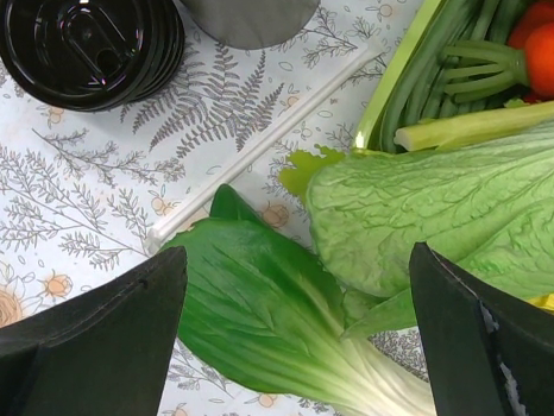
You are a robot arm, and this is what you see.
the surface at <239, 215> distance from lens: 28.9 cm
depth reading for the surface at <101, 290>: 10.8 cm
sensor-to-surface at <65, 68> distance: 27.4 cm
